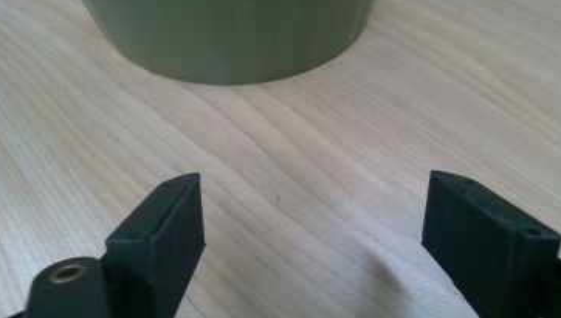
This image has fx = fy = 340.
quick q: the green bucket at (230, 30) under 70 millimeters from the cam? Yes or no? No.
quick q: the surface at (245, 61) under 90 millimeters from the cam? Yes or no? No.
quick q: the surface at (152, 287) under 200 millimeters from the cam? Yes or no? Yes.
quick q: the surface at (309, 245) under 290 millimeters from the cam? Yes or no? Yes.
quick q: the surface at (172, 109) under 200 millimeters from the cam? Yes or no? Yes.
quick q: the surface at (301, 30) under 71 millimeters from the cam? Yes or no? No.
